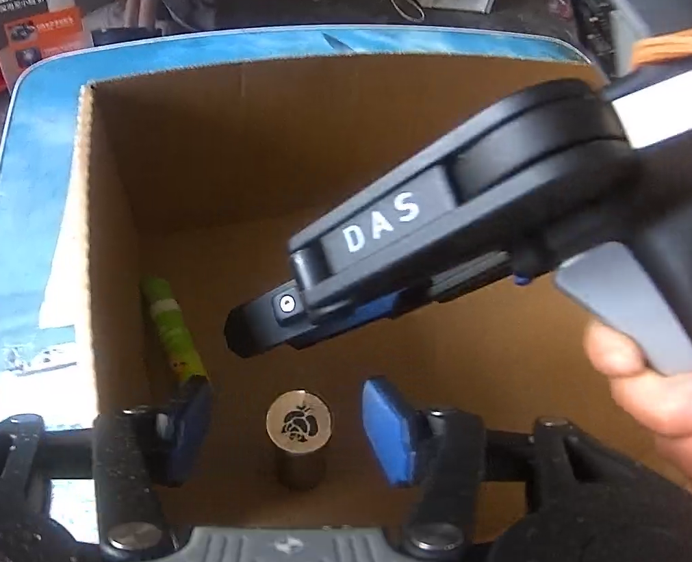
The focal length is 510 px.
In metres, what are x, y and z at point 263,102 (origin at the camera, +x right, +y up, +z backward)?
(-0.040, 0.089, -0.242)

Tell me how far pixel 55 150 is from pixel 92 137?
171 mm

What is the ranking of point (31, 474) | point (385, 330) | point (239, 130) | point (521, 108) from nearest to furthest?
1. point (31, 474)
2. point (521, 108)
3. point (239, 130)
4. point (385, 330)

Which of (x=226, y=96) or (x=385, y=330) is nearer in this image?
(x=226, y=96)

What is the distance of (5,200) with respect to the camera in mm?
285

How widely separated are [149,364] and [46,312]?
0.080 metres

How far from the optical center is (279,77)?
0.767ft

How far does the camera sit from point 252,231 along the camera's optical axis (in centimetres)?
30.5

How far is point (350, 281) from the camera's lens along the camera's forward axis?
0.378 feet

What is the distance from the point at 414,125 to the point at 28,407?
0.882 ft

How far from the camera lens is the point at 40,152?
0.312 m

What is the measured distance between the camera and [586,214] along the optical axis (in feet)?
0.341

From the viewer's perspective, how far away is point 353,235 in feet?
0.379

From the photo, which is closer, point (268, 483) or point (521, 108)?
point (521, 108)

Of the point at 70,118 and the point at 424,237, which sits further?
the point at 70,118

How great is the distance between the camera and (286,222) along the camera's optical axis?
314 millimetres

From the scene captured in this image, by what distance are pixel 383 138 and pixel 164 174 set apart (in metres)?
0.127

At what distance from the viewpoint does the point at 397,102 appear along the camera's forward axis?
27.0cm

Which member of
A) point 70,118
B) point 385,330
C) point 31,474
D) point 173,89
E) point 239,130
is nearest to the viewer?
point 31,474

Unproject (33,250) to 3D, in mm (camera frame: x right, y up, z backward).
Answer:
(-191, 18, -271)

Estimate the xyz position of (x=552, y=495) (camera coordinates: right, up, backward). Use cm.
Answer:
(3.3, -3.3, -7.0)

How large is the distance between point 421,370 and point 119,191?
0.615 feet
